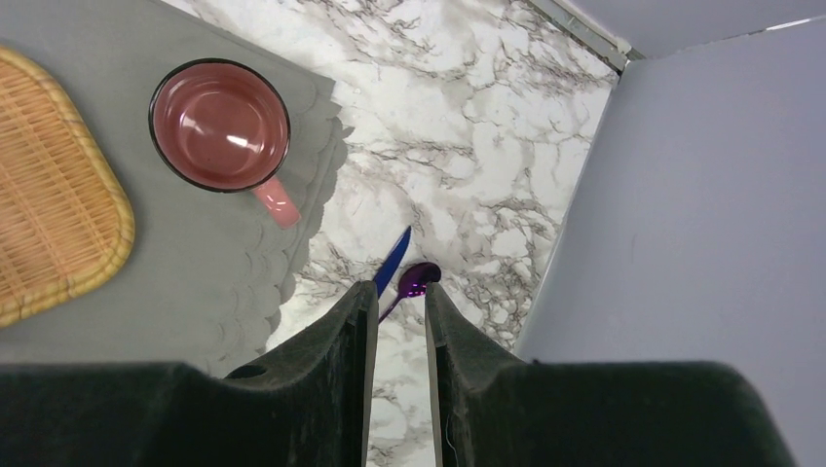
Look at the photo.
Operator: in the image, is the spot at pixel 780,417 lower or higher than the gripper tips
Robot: lower
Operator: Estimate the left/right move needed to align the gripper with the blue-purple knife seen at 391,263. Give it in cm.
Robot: 2.2cm to the left
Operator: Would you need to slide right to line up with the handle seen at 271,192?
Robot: no
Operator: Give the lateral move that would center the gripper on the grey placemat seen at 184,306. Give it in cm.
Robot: 21.1cm to the left
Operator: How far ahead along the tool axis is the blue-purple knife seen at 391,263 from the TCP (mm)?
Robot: 204mm
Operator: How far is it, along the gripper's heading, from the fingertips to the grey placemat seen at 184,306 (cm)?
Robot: 12.1cm
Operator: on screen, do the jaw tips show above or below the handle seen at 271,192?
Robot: below
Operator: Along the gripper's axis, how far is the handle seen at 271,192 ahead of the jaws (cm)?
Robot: 14.1cm
